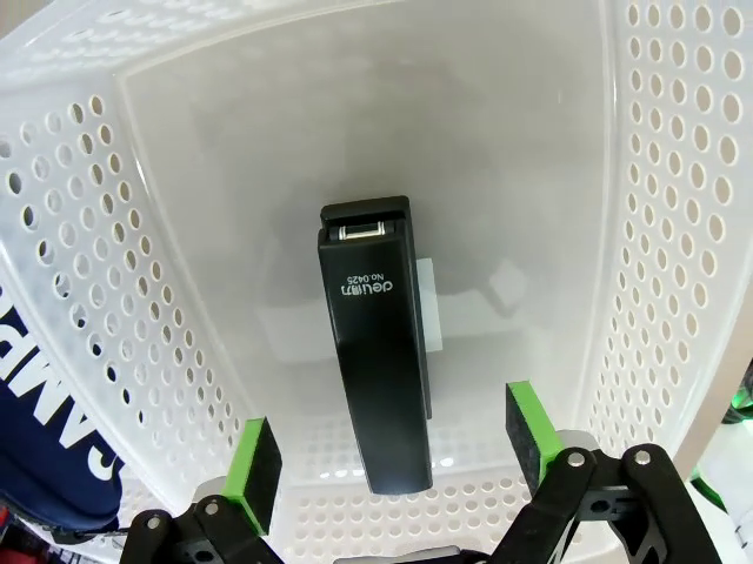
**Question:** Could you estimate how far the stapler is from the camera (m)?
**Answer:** The estimated depth of the stapler from the camera is 0.140 m.

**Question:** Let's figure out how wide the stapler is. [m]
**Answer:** The span of the stapler from edge to edge is 0.029 m.

